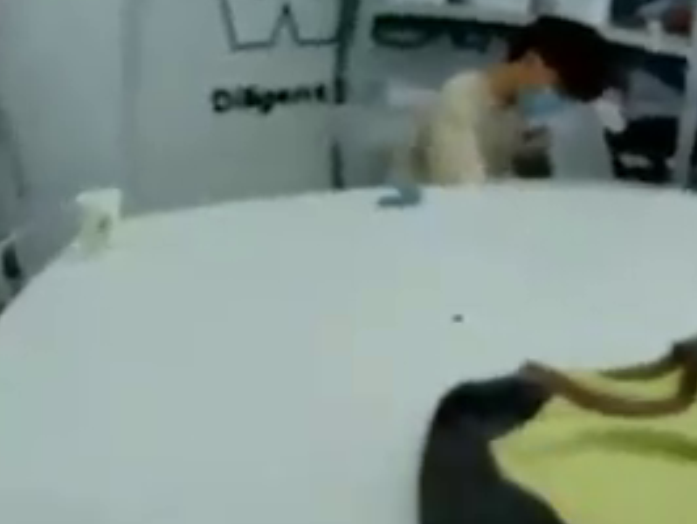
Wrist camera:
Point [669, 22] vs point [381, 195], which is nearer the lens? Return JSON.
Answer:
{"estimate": "point [381, 195]"}
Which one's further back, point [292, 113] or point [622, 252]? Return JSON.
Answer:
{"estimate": "point [292, 113]"}
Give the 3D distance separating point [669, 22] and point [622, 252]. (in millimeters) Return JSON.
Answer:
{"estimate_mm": 2438}
